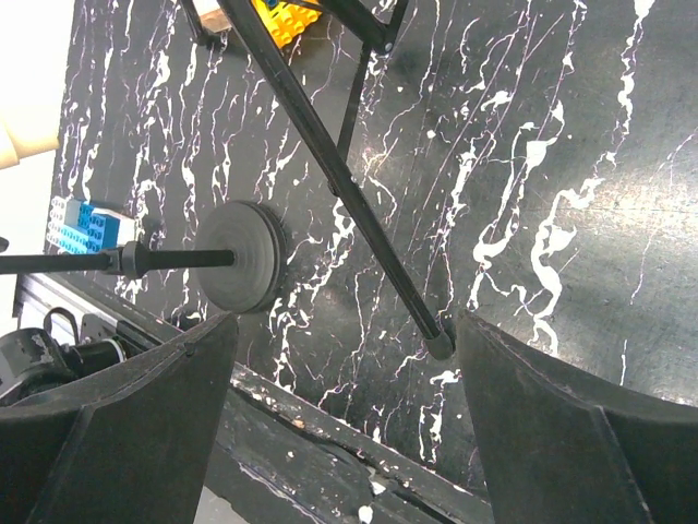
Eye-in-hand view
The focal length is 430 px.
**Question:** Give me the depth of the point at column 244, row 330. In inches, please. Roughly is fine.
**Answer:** About 17 inches.

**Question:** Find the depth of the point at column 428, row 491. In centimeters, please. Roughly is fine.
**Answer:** About 34 centimeters.

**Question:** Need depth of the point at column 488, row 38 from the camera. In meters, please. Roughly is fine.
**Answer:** About 0.31 meters.

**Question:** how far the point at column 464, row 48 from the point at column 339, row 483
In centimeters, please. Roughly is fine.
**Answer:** About 38 centimeters.

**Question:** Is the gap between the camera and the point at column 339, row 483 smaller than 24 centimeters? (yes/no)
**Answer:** No.

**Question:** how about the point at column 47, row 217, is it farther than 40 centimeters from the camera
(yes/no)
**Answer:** Yes.

